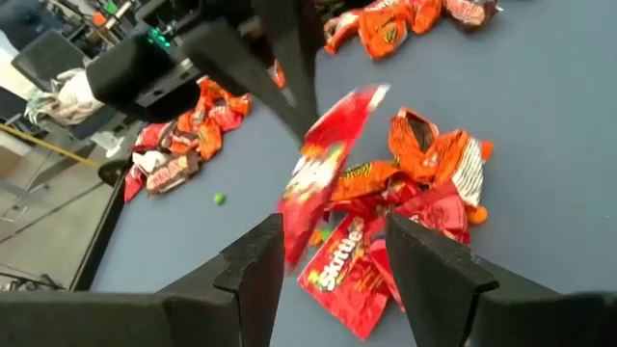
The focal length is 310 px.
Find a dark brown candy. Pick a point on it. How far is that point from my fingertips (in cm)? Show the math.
Where the fingertips would meet: pixel (339, 231), depth ≈ 11.0 cm
Dark brown candy: pixel (469, 13), depth ≈ 31.6 cm
Forward = object depth - fingertip depth = 31.6 - 11.0 = 20.6 cm
Right of the fingertips ≈ 15.2 cm
Down from the fingertips ≈ -18.5 cm
Distance = √(forward² + right² + down²) = √(20.6² + 15.2² + (-18.5)²) = 31.6 cm
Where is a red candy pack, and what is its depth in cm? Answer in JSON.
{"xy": [331, 138], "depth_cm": 14.9}
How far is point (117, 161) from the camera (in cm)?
57.0
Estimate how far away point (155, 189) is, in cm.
45.4
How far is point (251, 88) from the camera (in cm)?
16.1
